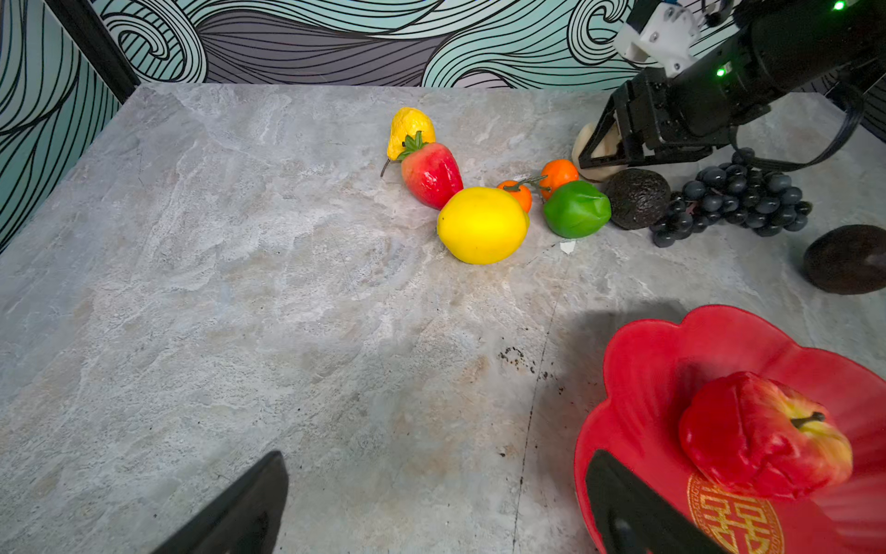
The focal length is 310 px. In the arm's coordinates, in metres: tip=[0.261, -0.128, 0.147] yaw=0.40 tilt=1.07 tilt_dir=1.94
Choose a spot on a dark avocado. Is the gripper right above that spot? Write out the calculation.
Dark avocado: at (637, 199)
Spot straight below the gripper: (422, 491)
Offset right in the picture ≈ 0.208 m
Offset up in the picture ≈ 0.225 m
Picture right, in the arm's axes = (cos(yaw), sin(yaw)) = (cos(0.40), sin(0.40)) = (0.921, 0.389)
Picture up, in the arm's axes = (-sin(yaw), cos(yaw)) = (-0.389, 0.921)
Move = offset right * picture right + offset up * picture up = 0.208 * (0.921, 0.389) + 0.225 * (-0.389, 0.921) = (0.104, 0.288) m
Target = tip + move = (0.261, -0.128) + (0.104, 0.288) = (0.365, 0.160) m
Length of the move = sqrt(0.104^2 + 0.288^2) = 0.306 m
Lined up (within 0.02 m)? 0.306 >= 0.02, so no
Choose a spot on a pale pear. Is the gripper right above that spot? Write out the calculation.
Pale pear: at (599, 171)
Spot straight below the gripper: (422, 491)
Offset right in the picture ≈ 0.198 m
Offset up in the picture ≈ 0.290 m
Picture right, in the arm's axes = (cos(yaw), sin(yaw)) = (cos(0.40), sin(0.40)) = (0.921, 0.389)
Picture up, in the arm's axes = (-sin(yaw), cos(yaw)) = (-0.389, 0.921)
Move = offset right * picture right + offset up * picture up = 0.198 * (0.921, 0.389) + 0.290 * (-0.389, 0.921) = (0.070, 0.344) m
Target = tip + move = (0.261, -0.128) + (0.070, 0.344) = (0.331, 0.216) m
Length of the move = sqrt(0.070^2 + 0.344^2) = 0.351 m
Lined up (within 0.02 m)? 0.351 >= 0.02, so no
